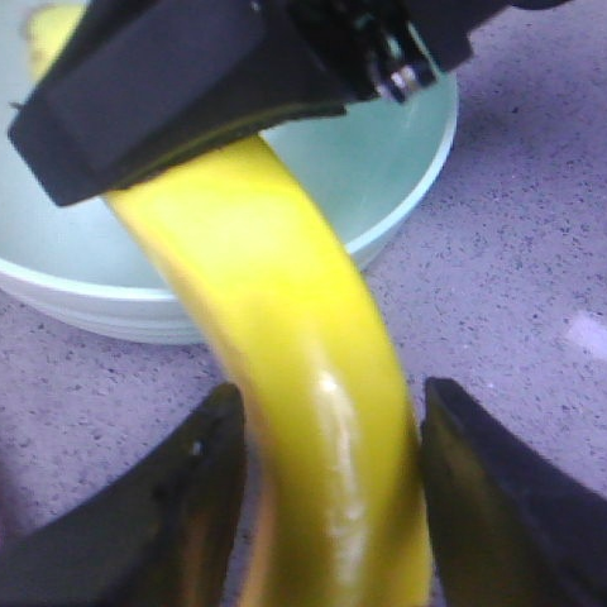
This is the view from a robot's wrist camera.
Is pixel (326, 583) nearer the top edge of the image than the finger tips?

No.

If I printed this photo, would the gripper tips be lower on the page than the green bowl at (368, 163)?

Yes.

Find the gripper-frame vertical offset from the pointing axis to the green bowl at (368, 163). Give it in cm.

It's 2.2 cm up.

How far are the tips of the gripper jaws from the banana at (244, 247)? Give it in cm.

About 4.2 cm.

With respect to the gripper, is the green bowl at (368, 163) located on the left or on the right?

The answer is right.

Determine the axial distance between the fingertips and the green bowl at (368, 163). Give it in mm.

About 184 mm along the axis.

